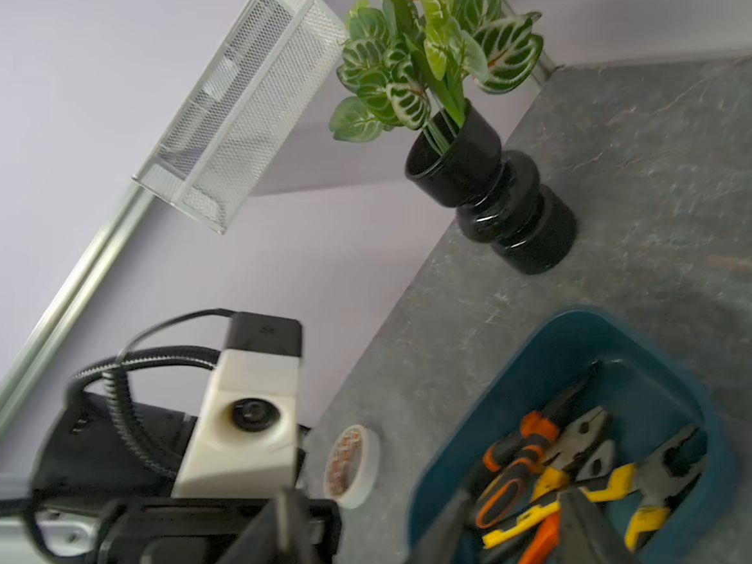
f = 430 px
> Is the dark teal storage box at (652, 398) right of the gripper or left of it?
right
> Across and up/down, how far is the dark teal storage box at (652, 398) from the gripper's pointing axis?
right by 16.8 cm / down by 13.7 cm
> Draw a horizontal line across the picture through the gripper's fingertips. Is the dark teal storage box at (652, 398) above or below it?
above
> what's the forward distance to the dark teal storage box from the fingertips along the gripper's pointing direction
19.0 cm
